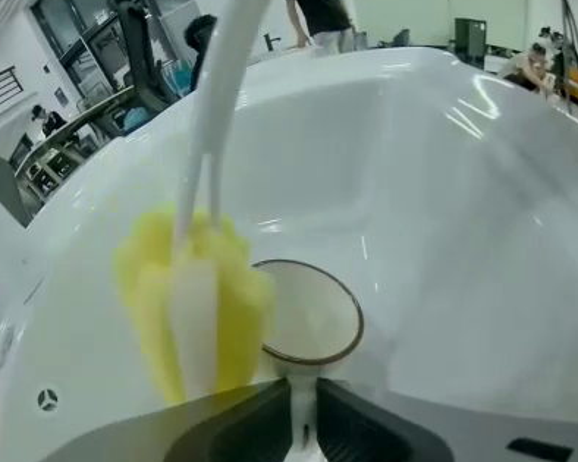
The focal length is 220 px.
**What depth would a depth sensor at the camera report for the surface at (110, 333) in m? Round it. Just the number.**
0.15

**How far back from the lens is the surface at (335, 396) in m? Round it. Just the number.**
0.07

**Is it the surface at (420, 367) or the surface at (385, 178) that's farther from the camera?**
surface at (385, 178)

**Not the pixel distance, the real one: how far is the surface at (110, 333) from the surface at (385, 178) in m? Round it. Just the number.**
0.31

